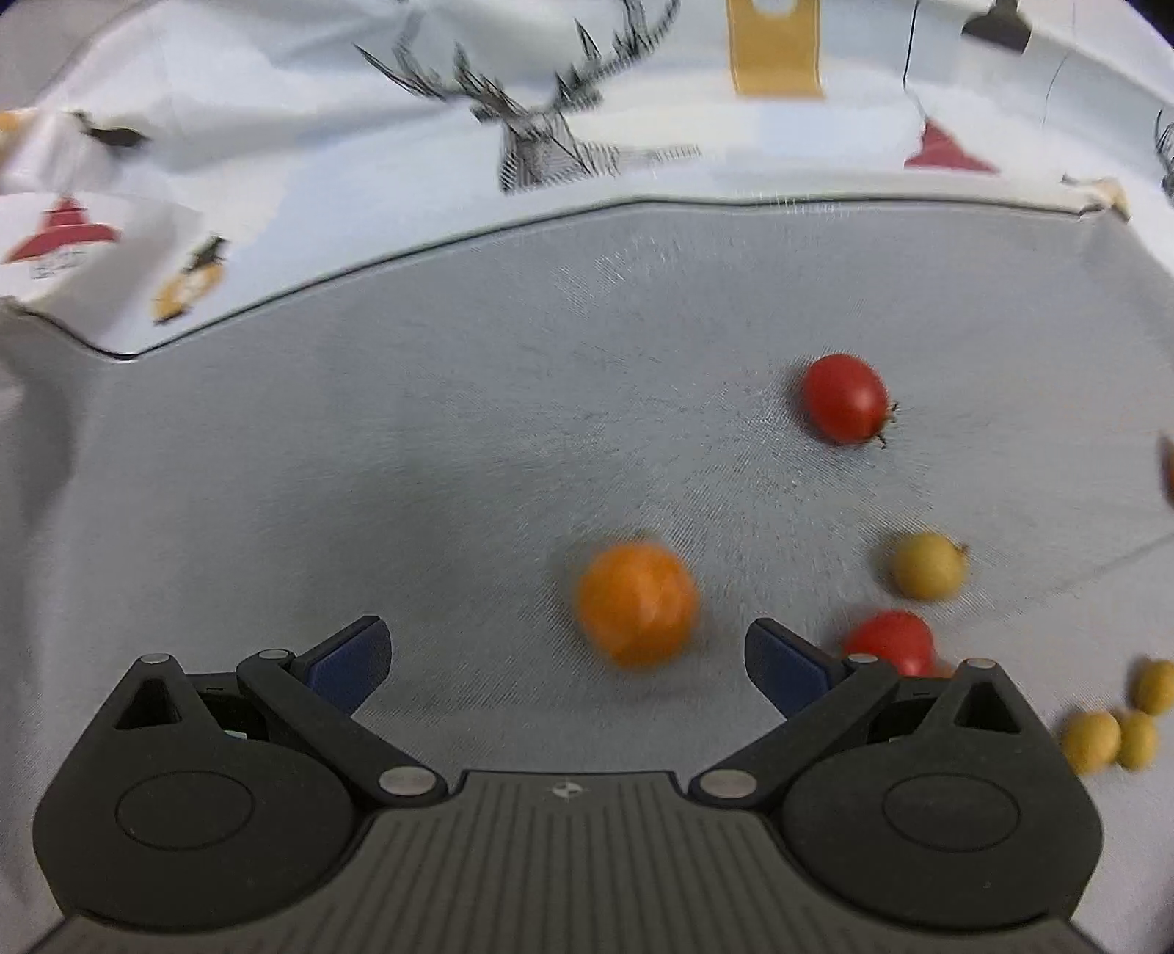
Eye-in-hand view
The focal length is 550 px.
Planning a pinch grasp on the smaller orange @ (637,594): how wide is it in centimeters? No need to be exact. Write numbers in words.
Four centimetres
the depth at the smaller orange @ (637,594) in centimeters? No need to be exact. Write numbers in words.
Fifteen centimetres
